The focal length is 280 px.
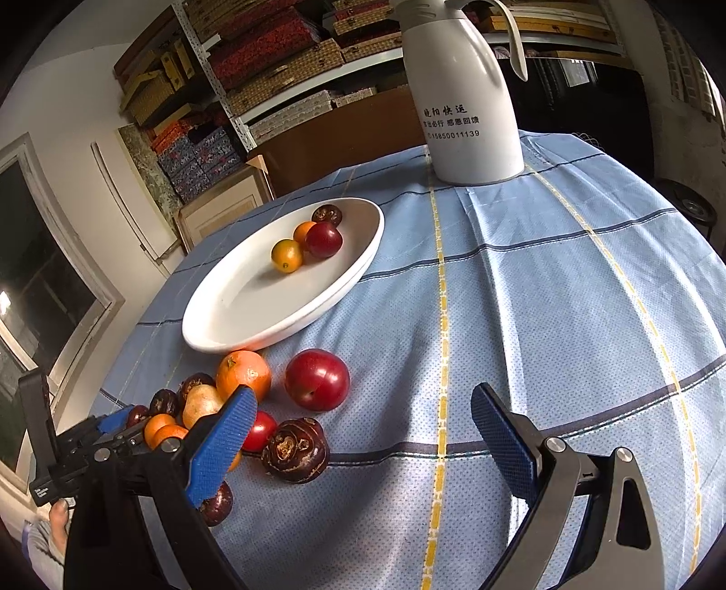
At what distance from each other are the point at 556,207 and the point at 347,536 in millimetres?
336

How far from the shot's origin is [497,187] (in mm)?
304

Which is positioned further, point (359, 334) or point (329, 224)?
point (329, 224)

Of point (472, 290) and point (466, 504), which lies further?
point (472, 290)

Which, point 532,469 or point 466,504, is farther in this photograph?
point 466,504

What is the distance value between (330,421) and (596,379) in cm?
16.7

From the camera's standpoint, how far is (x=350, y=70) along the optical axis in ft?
2.633

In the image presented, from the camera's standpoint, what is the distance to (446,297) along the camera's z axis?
0.207 meters

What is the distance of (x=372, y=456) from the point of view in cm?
14.2

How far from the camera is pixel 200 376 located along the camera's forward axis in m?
0.219

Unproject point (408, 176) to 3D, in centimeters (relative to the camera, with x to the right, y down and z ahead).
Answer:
(7.0, -21.5, 41.5)

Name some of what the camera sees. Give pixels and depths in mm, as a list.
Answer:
- chestnut (298,449): 139 mm
- white thermos jug (467,100): 247 mm

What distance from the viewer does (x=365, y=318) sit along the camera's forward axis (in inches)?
8.85

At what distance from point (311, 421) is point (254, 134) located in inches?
52.46

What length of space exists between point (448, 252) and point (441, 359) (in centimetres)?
11.5

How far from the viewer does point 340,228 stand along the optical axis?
337 millimetres

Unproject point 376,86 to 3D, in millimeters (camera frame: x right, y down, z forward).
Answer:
(47, -944, 907)

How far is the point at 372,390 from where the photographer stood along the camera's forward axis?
174 millimetres
